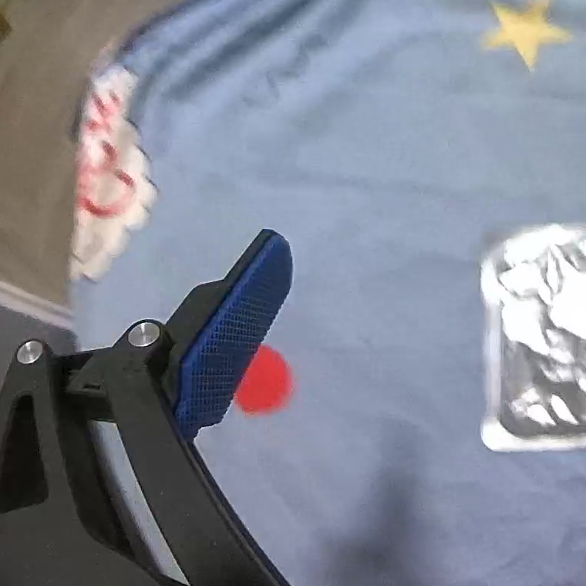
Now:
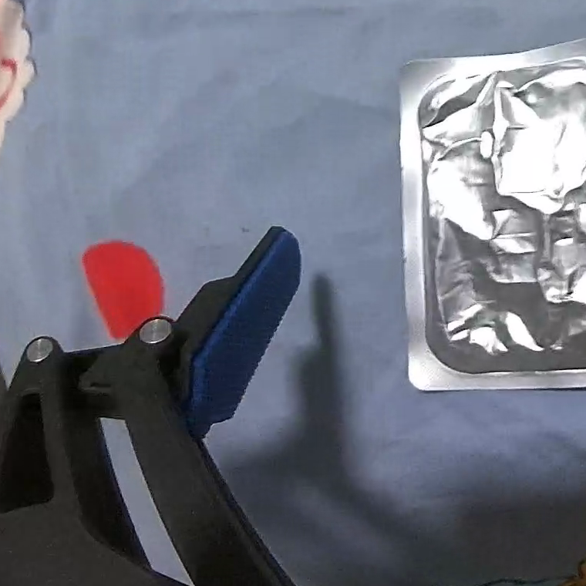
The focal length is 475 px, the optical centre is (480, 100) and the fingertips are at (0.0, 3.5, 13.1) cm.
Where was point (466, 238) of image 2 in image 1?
[529, 351]
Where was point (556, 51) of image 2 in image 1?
out of view
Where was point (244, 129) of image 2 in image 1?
[362, 268]
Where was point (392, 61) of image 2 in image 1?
[474, 227]
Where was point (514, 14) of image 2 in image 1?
[562, 197]
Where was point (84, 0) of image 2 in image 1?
[206, 141]
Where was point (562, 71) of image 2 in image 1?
out of view
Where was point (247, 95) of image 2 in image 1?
[364, 243]
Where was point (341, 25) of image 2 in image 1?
[435, 196]
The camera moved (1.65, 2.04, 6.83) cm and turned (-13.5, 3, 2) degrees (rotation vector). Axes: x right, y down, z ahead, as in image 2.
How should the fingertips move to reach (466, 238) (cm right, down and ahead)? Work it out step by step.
In image 1: (529, 351)
Lens distortion: too large to triangulate
Depth by eye ≈ 12.4 cm
Right of the camera = (x − centre x) × depth / focal length = (466 − 480) × 12.4 / 475 = -0.4 cm
Down from the camera = (y − centre y) × depth / focal length = (238 − 100) × 12.4 / 475 = 3.6 cm
Offset = (right, down, depth) − fingertips = (-0.4, 3.6, 12.4) − (0.0, 3.5, 13.1) = (-0.4, 0.1, -0.7) cm
Would closing now pinch that exact spot? yes
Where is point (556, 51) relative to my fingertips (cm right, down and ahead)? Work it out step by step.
In image 1: out of view, so can't triangulate
Depth by eye ≈ 14.1 cm
Right of the camera = (x − centre x) × depth / focal length = (556 − 480) × 14.1 / 475 = 2.3 cm
Down from the camera = (y − centre y) × depth / focal length = (51 − 100) × 14.1 / 475 = -1.5 cm
Offset = (right, down, depth) − fingertips = (2.3, -1.5, 14.1) − (0.0, 3.5, 13.1) = (2.3, -5.0, 1.0) cm
Would closing now pinch that exact spot? no
